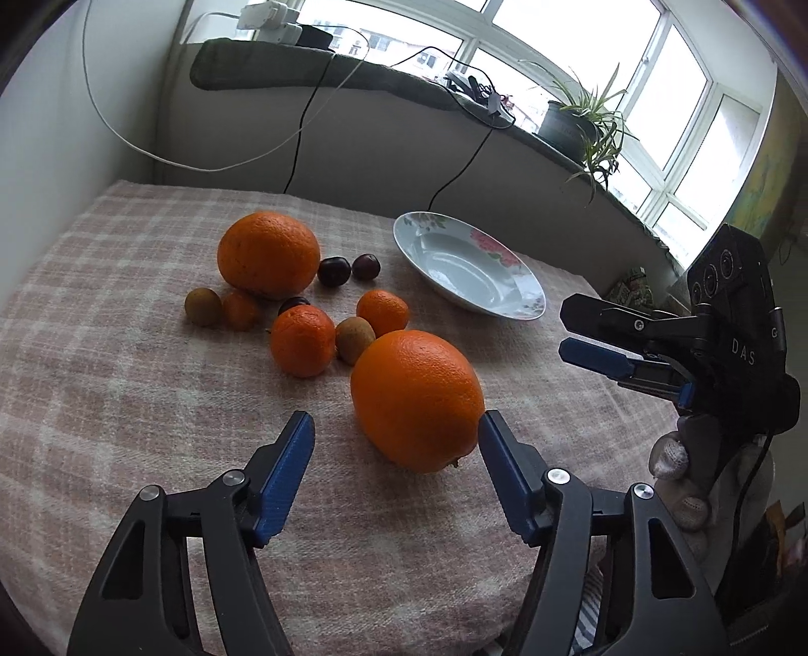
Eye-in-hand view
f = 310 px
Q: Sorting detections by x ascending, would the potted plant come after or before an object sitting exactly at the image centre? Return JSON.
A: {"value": "after"}
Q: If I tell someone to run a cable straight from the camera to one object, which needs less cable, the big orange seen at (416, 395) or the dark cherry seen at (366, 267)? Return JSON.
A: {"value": "the big orange"}
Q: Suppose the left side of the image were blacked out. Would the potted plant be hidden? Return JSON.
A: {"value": "no"}
